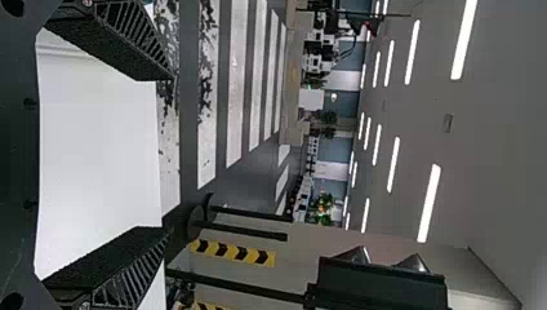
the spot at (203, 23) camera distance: 2.4 m
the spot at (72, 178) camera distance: 0.4 m
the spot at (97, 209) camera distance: 0.5 m
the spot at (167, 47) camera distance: 1.9 m
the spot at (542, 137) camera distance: 2.1 m
